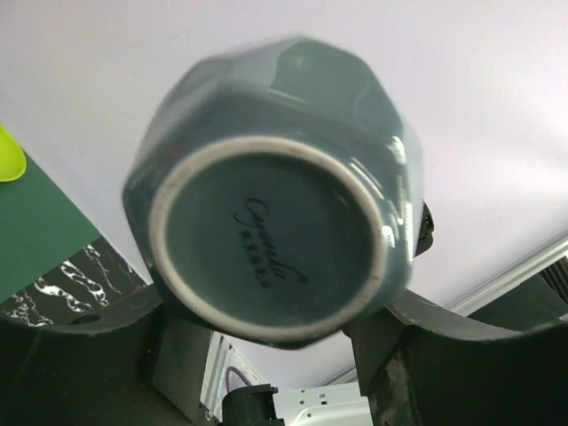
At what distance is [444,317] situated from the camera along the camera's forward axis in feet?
0.265

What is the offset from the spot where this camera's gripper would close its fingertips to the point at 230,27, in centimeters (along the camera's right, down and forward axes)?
(-9.6, -35.6, 46.1)

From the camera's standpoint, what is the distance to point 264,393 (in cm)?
45.6

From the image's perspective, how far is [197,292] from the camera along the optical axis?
80 mm

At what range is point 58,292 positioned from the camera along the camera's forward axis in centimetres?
46.3

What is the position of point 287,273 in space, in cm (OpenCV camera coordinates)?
(0.1, 1.4, 8.2)

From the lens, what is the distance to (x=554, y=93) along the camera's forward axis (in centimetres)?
65.6

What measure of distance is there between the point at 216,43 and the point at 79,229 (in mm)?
403

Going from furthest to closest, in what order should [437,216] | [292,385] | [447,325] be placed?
[292,385], [437,216], [447,325]

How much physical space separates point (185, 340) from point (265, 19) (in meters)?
0.639

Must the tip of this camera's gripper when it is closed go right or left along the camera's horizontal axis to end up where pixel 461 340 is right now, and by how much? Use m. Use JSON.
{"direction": "right", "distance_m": 0.030}

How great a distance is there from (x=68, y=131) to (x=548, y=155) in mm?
942

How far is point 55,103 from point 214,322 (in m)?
0.724

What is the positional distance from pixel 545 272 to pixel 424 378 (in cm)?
103.2

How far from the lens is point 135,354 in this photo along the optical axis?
63mm

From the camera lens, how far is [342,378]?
2.862ft

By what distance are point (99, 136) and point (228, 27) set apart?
0.313 meters

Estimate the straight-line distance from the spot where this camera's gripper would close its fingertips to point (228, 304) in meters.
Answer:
0.068

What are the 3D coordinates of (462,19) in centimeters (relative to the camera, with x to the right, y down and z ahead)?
(32.0, -35.4, 61.7)

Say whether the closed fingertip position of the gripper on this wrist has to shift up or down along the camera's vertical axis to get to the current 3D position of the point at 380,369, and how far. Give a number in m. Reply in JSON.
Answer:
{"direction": "down", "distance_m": 0.022}

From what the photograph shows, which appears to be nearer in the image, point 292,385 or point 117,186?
point 117,186

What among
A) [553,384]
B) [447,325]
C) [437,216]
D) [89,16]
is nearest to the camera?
[553,384]

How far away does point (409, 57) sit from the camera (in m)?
0.633

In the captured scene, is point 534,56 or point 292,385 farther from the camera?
point 292,385

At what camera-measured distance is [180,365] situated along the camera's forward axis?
92 millimetres

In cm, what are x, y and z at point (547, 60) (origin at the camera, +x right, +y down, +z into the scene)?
(48.8, -29.0, 63.8)

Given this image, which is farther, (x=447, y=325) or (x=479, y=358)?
(x=447, y=325)
